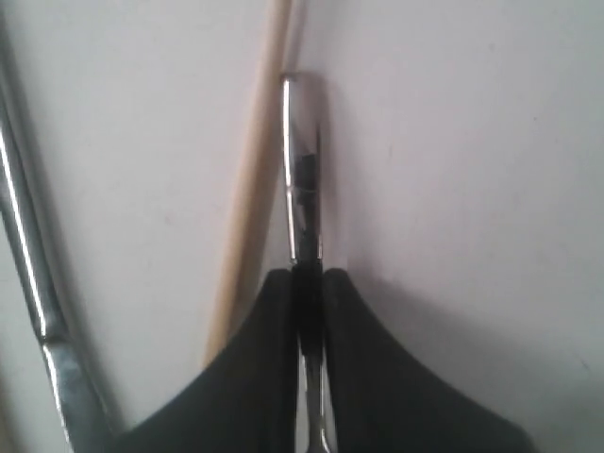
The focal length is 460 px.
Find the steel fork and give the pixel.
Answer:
(303,188)

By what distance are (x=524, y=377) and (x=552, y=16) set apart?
0.10 metres

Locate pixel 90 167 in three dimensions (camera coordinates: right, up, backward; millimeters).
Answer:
(-61, 11, -137)

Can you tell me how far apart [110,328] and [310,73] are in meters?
0.10

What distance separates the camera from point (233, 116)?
0.13m

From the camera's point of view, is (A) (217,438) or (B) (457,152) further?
(B) (457,152)

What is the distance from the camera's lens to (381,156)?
0.13 meters

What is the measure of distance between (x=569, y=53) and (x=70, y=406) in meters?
0.17

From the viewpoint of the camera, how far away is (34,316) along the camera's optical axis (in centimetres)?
13.8

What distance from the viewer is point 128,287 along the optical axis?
0.453 ft

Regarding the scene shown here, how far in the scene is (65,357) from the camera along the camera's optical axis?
13.9 centimetres

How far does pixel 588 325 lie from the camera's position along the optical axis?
12.8 cm

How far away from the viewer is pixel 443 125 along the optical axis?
127mm

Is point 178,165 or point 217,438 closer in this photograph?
point 217,438

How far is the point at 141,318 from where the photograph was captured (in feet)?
0.45

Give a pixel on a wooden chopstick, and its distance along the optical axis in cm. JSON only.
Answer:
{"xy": [250, 188], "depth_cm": 13.1}

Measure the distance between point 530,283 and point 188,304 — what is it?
0.318 ft

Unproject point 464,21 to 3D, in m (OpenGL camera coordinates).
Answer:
(0.044, 0.049, -0.125)
